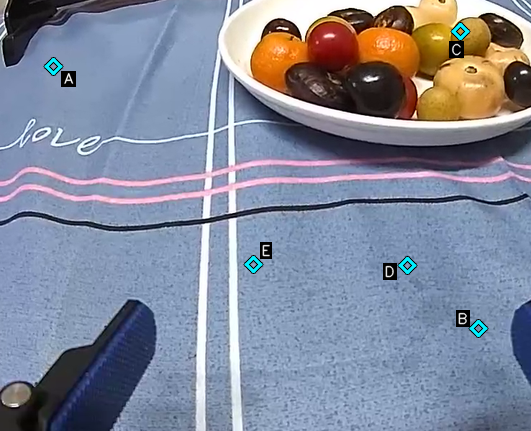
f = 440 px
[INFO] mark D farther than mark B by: 0.026 meters
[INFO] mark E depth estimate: 0.197 meters
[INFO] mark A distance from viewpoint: 0.359 meters
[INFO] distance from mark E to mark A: 0.294 meters
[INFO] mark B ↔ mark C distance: 0.187 meters
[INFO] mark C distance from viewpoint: 0.243 meters
